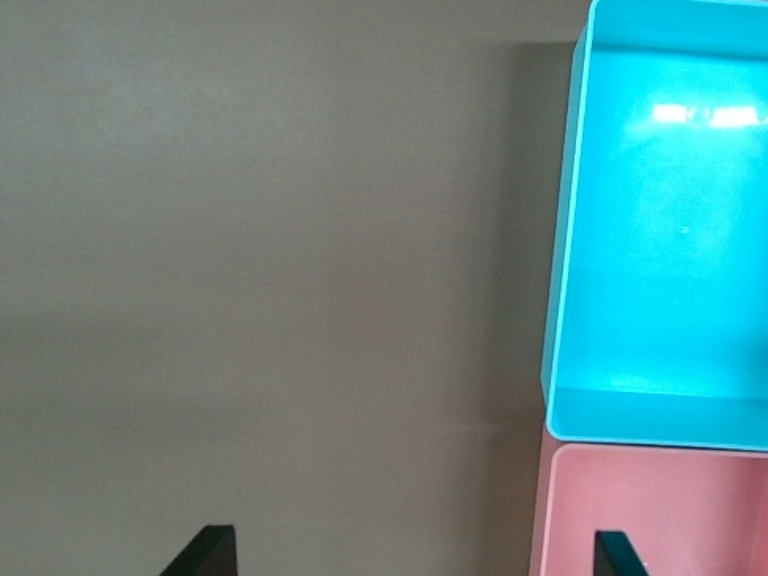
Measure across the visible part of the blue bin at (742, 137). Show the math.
True size ≈ 32.2 cm
Edges: (716, 446), (760, 2)
Size in pixels = √((760 - 716)² + (446 - 2)²) = 446 px
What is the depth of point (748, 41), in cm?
46.9
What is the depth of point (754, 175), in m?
0.523
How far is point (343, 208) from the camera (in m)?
0.525
